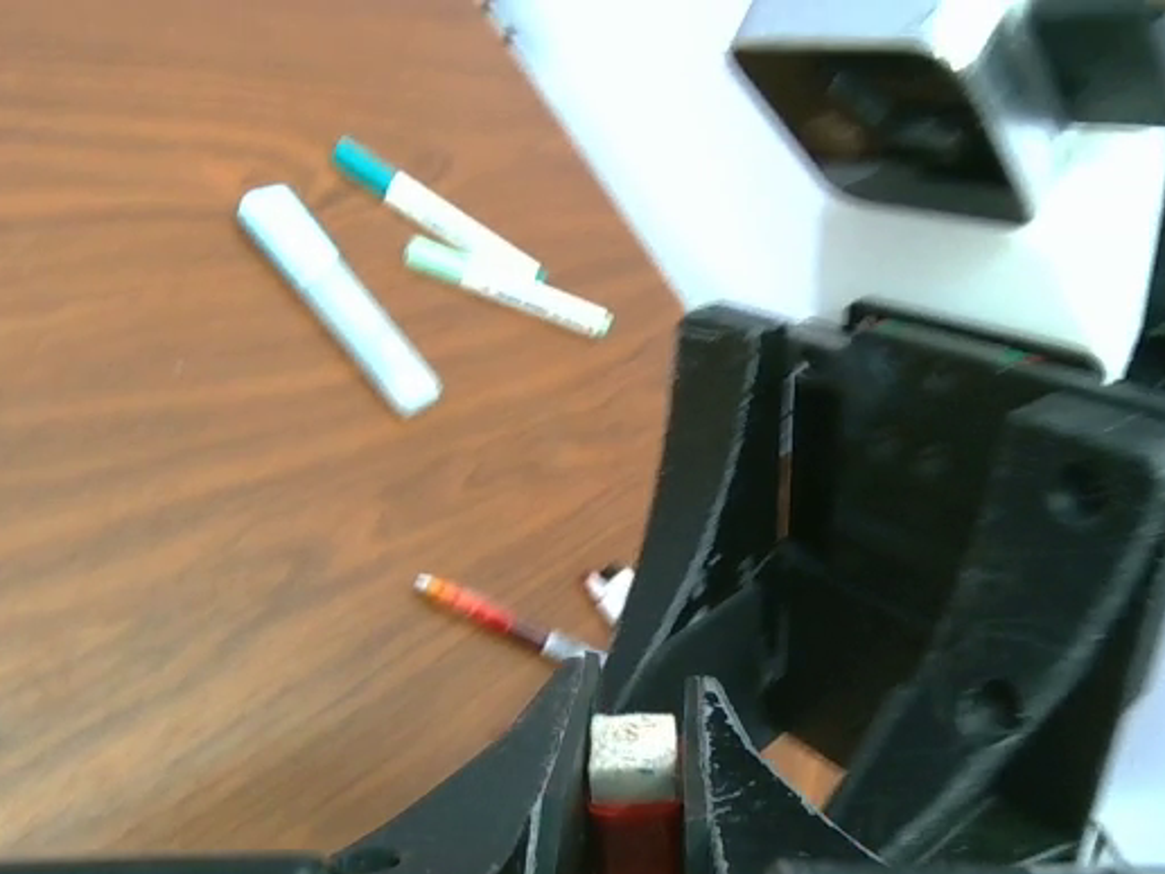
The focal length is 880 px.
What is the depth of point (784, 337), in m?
0.157
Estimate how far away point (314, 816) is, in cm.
30.1
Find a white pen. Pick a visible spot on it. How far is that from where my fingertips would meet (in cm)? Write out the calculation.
Where the fingertips would meet: pixel (645, 695), depth: about 14.8 cm
White pen: pixel (276, 215), depth: about 38.6 cm
Ahead = object depth - fingertip depth = 38.6 - 14.8 = 23.8 cm
Right of the fingertips: about -17.6 cm
Down from the fingertips: about -17.2 cm
Total distance = sqrt(ahead^2 + right^2 + down^2) = sqrt(23.8^2 + (-17.6)^2 + (-17.2)^2) = 34.2 cm
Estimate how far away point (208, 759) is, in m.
0.288
